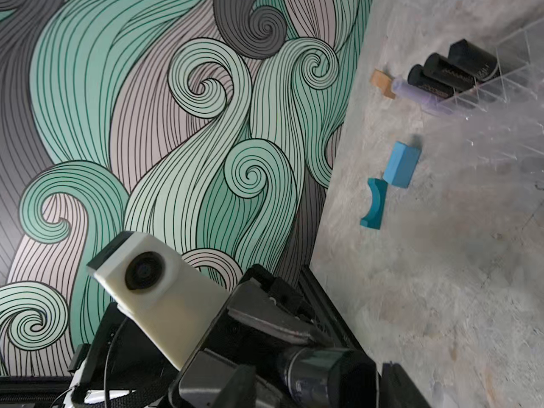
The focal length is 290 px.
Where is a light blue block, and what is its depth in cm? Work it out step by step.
Position in the image: (404, 159)
Opposite edges: (394, 185), (408, 146)
Span in the image = sqrt((408 - 394)**2 + (185 - 146)**2) = 41 px
Physical span ~ 5.3 cm
Depth = focal length * physical span / span in the image = 290 * 5.3 / 41 = 37.5 cm
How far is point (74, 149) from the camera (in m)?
0.55
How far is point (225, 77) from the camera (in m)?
0.63
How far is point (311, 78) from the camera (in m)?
0.69
